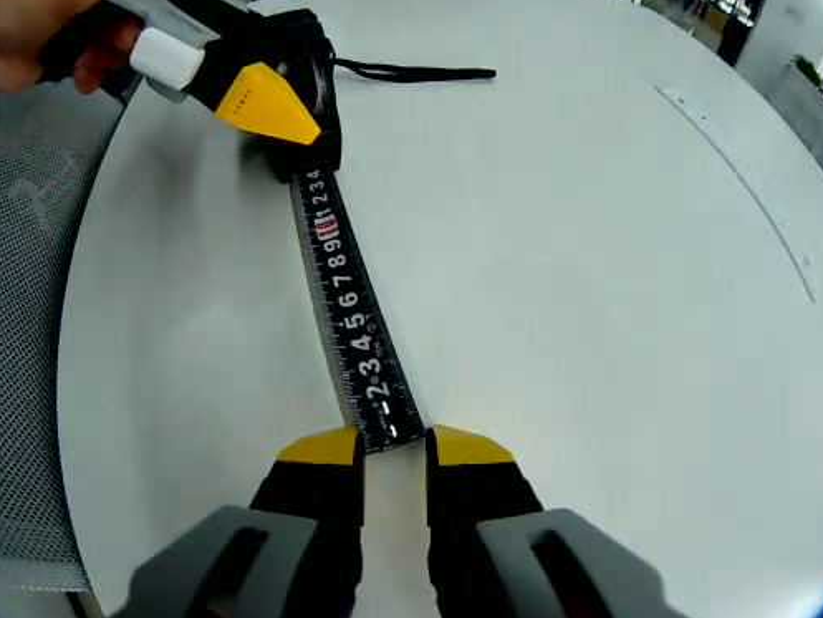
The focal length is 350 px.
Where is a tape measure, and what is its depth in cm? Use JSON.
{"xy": [376, 396], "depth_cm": 11.9}
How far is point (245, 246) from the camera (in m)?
0.169
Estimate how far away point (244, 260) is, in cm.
16.4
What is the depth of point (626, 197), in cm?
18.7
